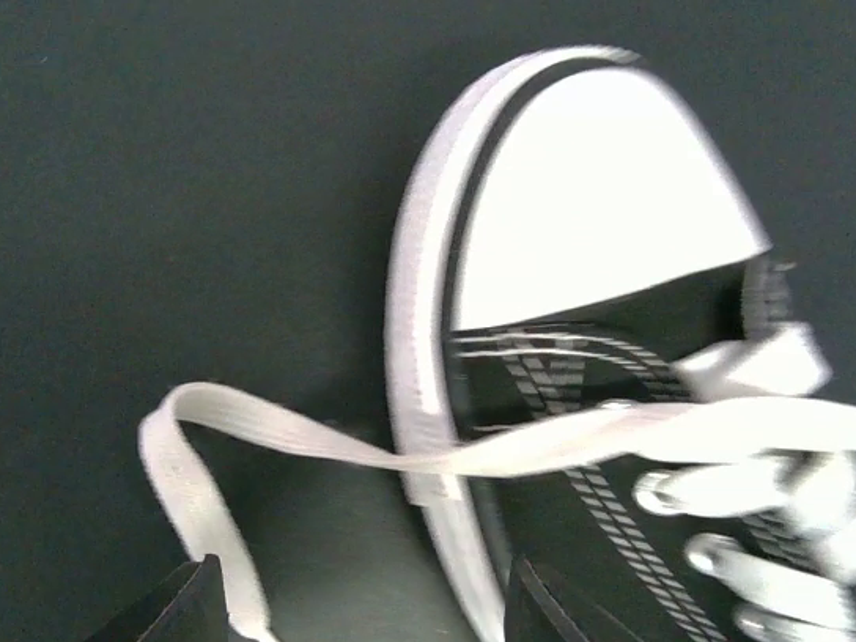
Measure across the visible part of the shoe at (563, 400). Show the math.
Physical span ≈ 7.8 cm
Endpoints: (391, 400), (815, 400)
Span in pixels = 815 - 391 = 424 px
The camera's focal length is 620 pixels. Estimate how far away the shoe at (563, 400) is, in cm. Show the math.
Depth = focal length · physical span / span in pixels = 620 · 7.8 / 424 = 11.4 cm
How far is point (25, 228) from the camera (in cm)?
13.2
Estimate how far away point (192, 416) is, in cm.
13.1
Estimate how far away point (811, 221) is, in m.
0.181
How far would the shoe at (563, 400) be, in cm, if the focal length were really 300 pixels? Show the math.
Depth = focal length · physical span / span in pixels = 300 · 7.8 / 424 = 5.5 cm
